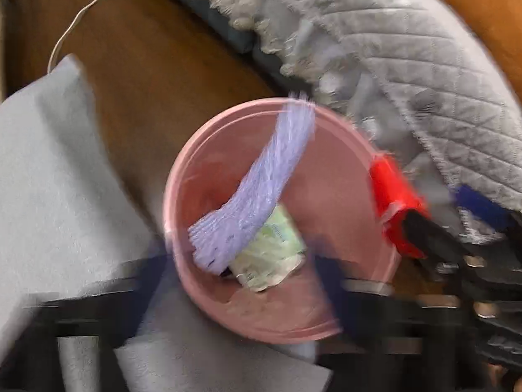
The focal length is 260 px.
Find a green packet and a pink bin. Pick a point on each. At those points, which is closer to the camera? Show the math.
Green packet: pixel (275, 252), depth ≈ 40.6 cm
Pink bin: pixel (325, 198), depth ≈ 36.5 cm
Comparison: 36.5 < 40.6
Answer: pink bin
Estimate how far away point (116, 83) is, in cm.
56.6
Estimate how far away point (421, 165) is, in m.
0.343
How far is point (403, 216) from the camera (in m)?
0.112
